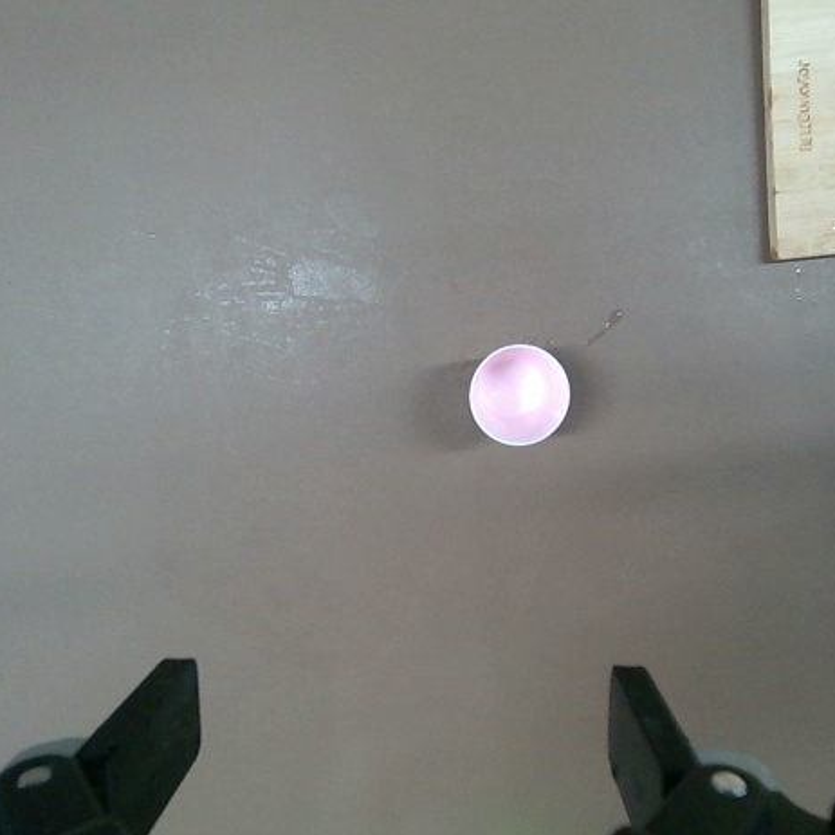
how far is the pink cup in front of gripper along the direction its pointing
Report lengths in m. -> 0.415
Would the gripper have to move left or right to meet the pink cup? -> right
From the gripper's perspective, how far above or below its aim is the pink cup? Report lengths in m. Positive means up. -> +0.066
